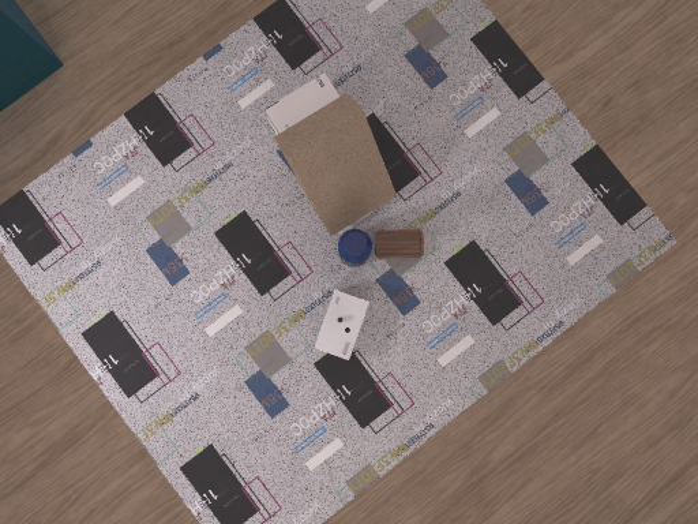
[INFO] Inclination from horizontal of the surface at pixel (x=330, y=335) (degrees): 0
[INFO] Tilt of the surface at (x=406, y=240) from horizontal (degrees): 1
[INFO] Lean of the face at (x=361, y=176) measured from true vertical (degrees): 36
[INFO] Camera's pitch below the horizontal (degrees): 86
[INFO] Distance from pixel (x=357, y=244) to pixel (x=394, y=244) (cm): 12.8
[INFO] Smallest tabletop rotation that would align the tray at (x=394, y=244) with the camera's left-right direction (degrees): 1
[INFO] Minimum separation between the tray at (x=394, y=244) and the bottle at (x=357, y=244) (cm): 0.7
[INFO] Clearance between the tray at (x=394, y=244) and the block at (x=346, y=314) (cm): 6.6
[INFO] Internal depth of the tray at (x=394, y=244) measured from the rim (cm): 0.8
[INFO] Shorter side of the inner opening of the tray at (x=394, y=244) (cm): 3.4
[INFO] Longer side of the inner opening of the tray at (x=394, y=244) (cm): 6.4
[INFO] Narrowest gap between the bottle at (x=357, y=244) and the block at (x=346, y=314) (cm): 4.0
